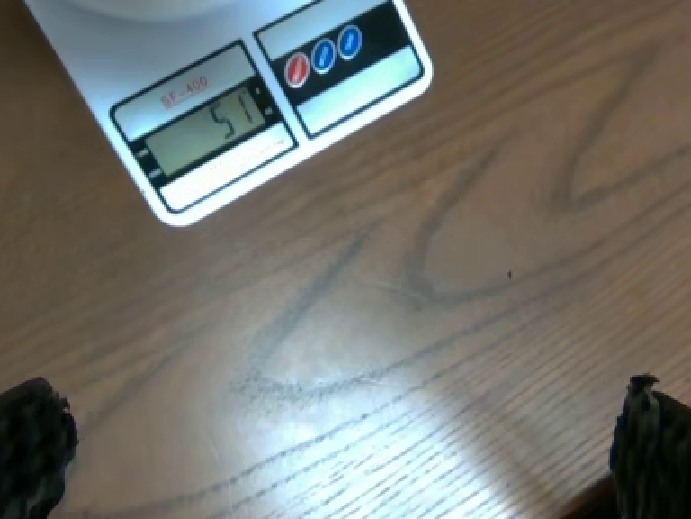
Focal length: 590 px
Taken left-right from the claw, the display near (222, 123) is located 58 millimetres left.
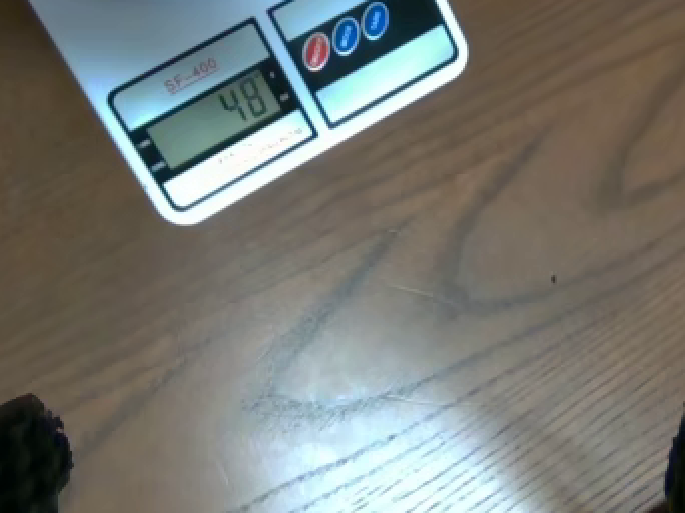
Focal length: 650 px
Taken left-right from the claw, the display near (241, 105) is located 55 millimetres left.
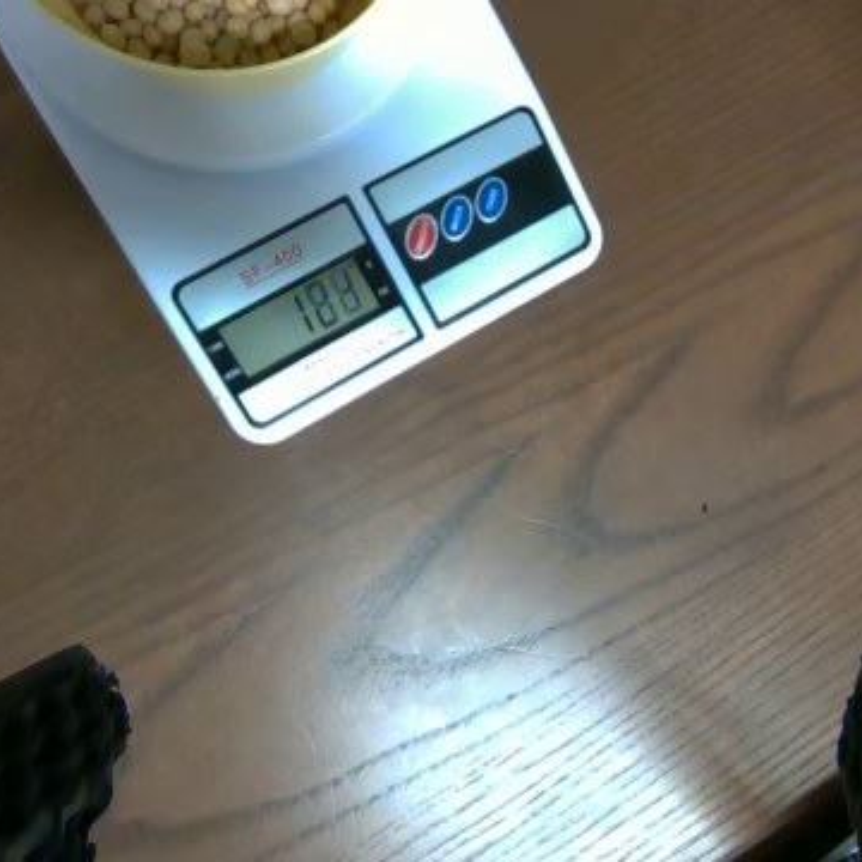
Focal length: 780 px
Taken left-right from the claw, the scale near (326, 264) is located 56 millimetres left.
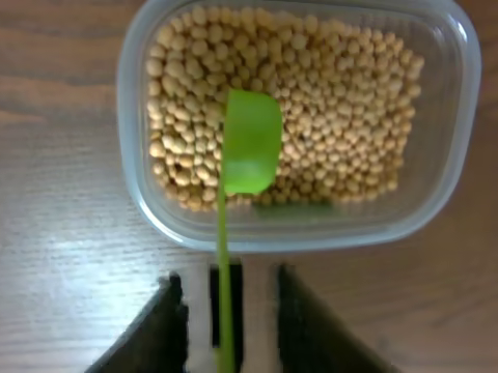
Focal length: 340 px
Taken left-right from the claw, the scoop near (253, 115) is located 14 millimetres right.
